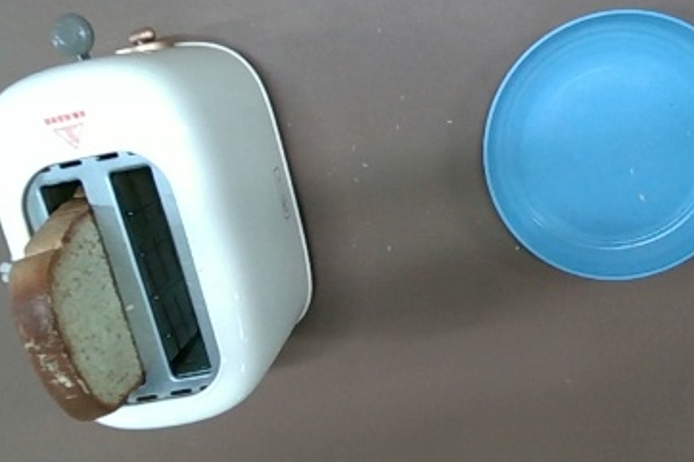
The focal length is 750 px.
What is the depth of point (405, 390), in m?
0.617
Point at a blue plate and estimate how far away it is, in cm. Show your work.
Position in the image: (620, 144)
Edges: (621, 10), (621, 280)
Size in the image = 280 - 10 = 270 px
True size ≈ 19.9 cm
Depth = focal length × true size / size in the image = 750 × 19.9 / 270 = 55.3 cm
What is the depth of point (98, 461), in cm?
64.3
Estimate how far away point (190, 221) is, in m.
0.416
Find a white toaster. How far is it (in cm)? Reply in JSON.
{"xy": [236, 167], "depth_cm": 45.2}
